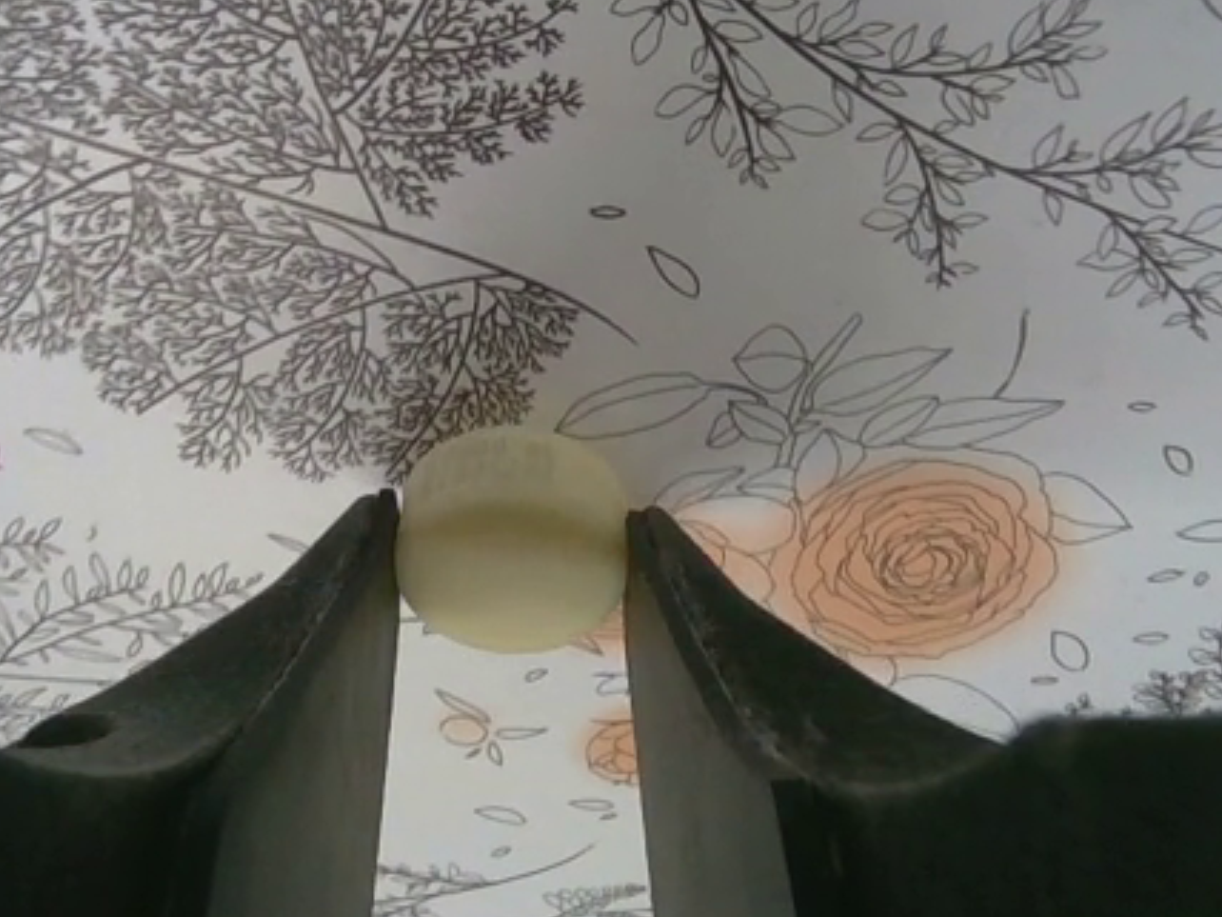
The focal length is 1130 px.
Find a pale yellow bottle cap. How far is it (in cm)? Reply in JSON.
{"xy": [509, 555], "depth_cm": 13.6}
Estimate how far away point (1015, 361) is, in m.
0.14
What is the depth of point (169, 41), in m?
0.12
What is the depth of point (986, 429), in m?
0.14
